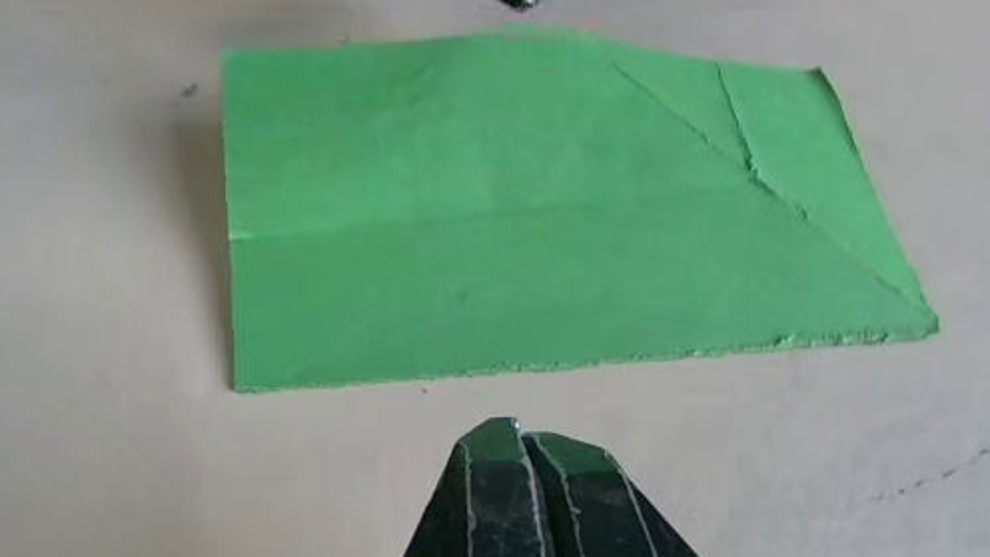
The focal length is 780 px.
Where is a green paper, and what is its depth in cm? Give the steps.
Position in the image: (519, 200)
Edge pixels: (230, 223), (867, 177)
Apparent span = √((867 − 230)² + (223 − 177)²) = 639 px
Actual span ≈ 14.8 cm
Depth = focal length × actual span / apparent span = 780 × 14.8 / 639 = 18.1 cm
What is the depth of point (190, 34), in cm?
19.4
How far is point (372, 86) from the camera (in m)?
0.178
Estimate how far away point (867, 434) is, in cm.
15.2
